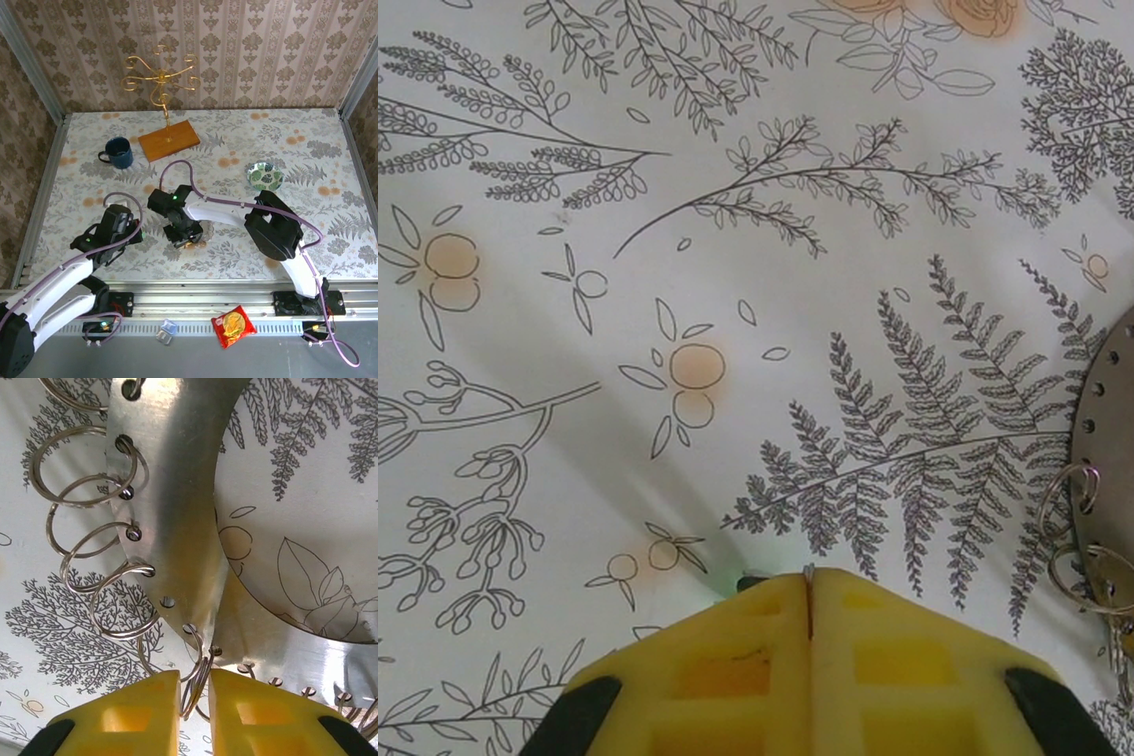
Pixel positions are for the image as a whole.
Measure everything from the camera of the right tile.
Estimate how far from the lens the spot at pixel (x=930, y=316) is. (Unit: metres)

Around 0.163 m

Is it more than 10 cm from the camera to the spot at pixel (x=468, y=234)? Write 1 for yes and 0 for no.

1

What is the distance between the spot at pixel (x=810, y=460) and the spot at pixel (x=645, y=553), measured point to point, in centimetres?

Around 4.4 cm

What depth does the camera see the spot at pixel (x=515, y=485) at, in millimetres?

Around 134 mm

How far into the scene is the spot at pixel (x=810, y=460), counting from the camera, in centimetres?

Around 14.9 cm

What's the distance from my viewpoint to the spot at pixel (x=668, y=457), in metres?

Around 0.142 m

